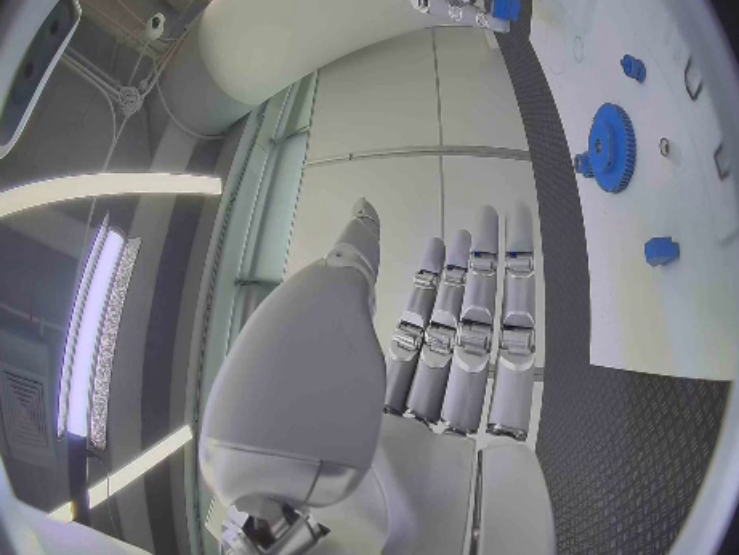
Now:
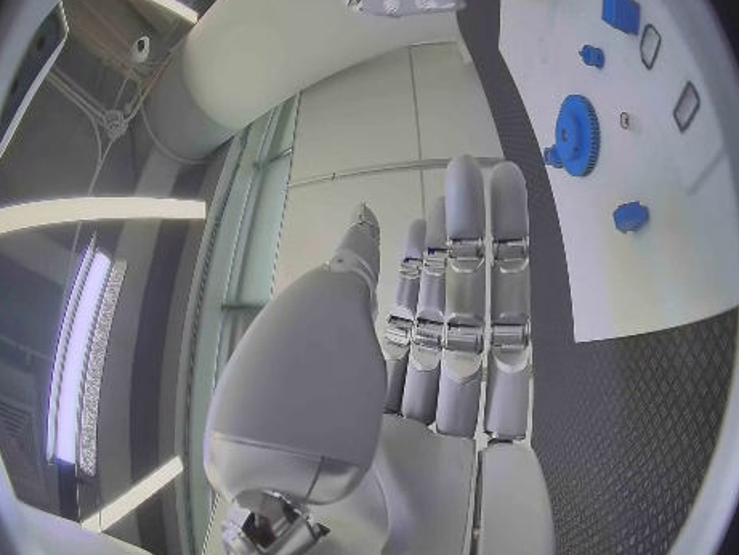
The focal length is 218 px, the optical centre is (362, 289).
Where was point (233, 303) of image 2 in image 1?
[246, 279]
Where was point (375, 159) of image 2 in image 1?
[395, 142]
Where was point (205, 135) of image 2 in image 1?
[222, 111]
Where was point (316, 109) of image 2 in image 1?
[335, 88]
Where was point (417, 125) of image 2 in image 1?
[439, 109]
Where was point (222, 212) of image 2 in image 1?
[237, 187]
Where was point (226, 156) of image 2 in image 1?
[242, 132]
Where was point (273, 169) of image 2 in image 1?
[289, 146]
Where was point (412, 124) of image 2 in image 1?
[434, 108]
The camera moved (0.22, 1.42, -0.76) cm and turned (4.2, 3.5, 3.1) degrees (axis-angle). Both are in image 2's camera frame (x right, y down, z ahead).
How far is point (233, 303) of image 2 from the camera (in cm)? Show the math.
Same point in image 1: (246, 279)
Lens distortion: too large to triangulate
Estimated depth ≈ 186.6 cm
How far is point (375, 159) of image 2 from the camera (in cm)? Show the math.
Same point in image 1: (395, 142)
Lens distortion: too large to triangulate
Estimated depth ≈ 116.6 cm
